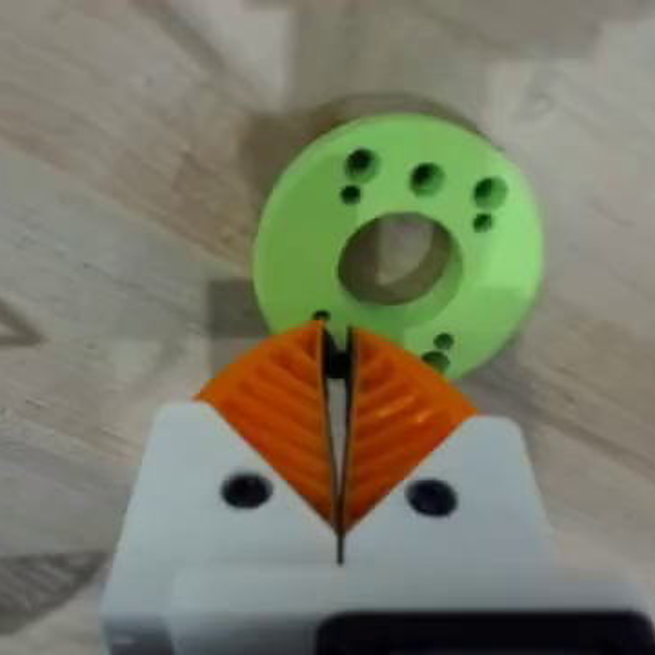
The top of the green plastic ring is 5 centimeters above the tabletop.
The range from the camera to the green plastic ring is 16 centimeters.
